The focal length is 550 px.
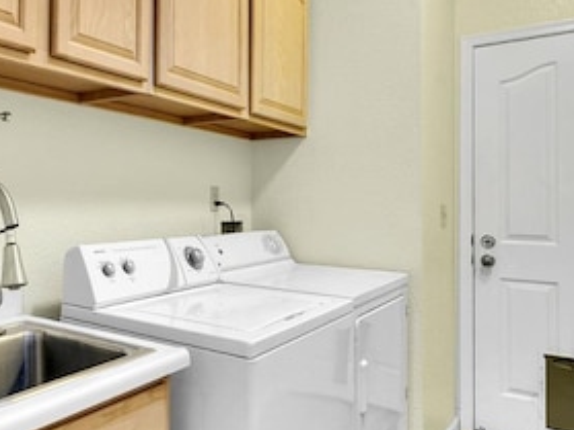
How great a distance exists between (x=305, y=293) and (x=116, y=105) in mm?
917

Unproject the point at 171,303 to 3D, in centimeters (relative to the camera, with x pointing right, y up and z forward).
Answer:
(-37, -27, 167)

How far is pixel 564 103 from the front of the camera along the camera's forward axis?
9.66 feet

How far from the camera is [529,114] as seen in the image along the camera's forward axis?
2.99 metres

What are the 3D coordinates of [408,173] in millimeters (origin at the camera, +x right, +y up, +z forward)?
(476, 181, 2521)

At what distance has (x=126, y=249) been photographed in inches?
66.4

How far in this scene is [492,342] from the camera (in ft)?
10.1

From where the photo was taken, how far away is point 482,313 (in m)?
3.11

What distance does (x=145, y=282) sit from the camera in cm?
170

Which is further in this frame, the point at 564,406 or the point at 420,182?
the point at 564,406

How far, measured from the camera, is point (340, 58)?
2.63m

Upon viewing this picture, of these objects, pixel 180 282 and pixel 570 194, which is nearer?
pixel 180 282

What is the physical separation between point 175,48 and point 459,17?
193 cm

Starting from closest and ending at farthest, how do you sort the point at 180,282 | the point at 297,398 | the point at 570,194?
the point at 297,398, the point at 180,282, the point at 570,194

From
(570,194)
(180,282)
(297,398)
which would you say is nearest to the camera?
(297,398)

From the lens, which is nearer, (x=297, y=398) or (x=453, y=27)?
(x=297, y=398)

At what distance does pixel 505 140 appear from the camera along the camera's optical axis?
3.04m

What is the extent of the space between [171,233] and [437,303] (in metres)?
1.29

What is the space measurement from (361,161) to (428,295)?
2.10ft

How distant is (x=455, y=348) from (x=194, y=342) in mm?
2084

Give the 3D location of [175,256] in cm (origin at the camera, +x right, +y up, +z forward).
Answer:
(-40, -14, 189)

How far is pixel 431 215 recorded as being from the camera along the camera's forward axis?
264cm

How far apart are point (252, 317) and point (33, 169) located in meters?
0.80
